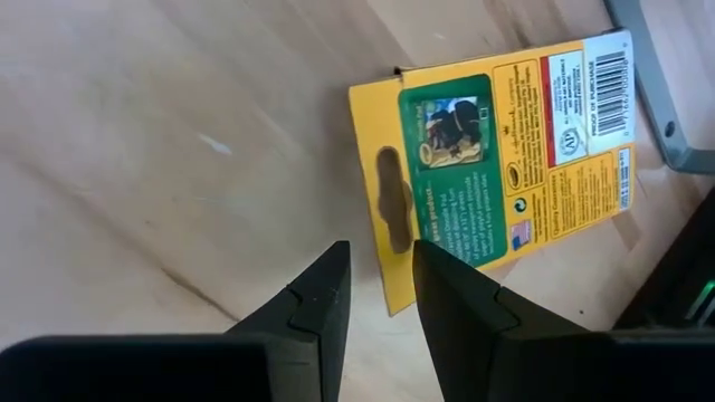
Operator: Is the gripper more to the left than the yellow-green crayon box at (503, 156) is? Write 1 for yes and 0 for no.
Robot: 1
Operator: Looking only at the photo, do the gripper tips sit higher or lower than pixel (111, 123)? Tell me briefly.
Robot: In the photo, the gripper tips appear lower than pixel (111, 123).
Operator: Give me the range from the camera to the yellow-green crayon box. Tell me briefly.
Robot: Depth: 12.0 cm.
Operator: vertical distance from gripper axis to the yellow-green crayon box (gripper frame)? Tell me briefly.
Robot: Jog 2.7 cm up.
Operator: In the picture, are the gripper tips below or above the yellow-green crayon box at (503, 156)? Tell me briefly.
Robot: The gripper tips appear below the yellow-green crayon box at (503, 156) in the picture.
